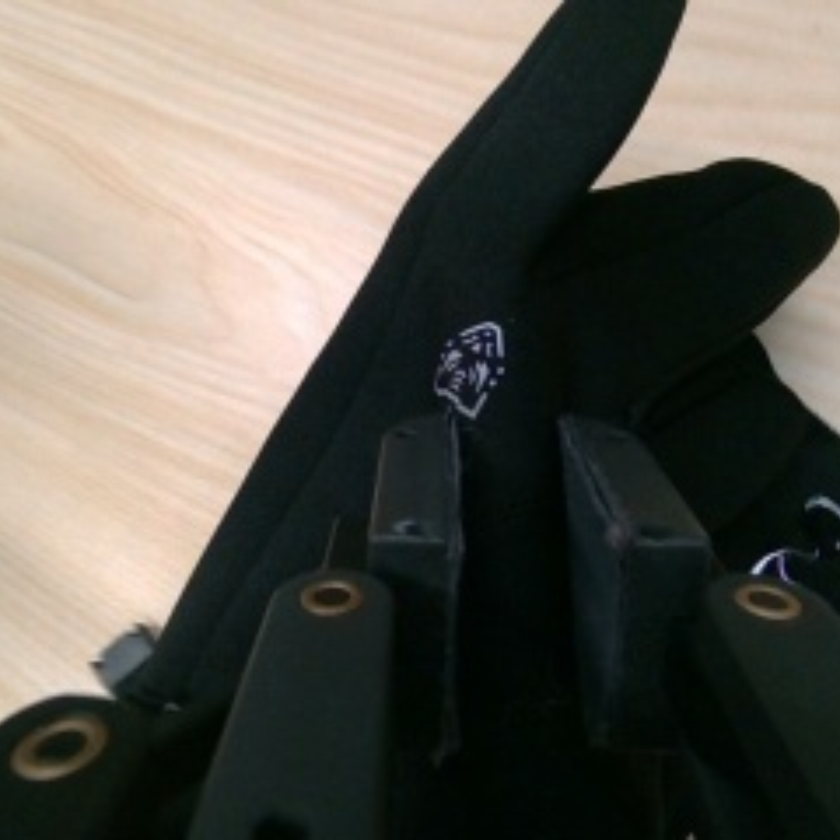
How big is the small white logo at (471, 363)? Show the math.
Real size ≈ 1.1 cm
Edges: (448, 400), (496, 327)
Size in the image = √((496 - 448)² + (400 - 327)²) = 87 px
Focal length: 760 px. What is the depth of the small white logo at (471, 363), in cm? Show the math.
Distance = focal length · real size / size in the image = 760 · 1.1 / 87 = 9.6 cm
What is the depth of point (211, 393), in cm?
19.6
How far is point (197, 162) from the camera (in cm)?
23.0
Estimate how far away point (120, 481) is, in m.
0.190
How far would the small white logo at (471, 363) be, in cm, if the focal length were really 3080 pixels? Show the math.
Distance = focal length · real size / size in the image = 3080 · 1.1 / 87 = 38.9 cm
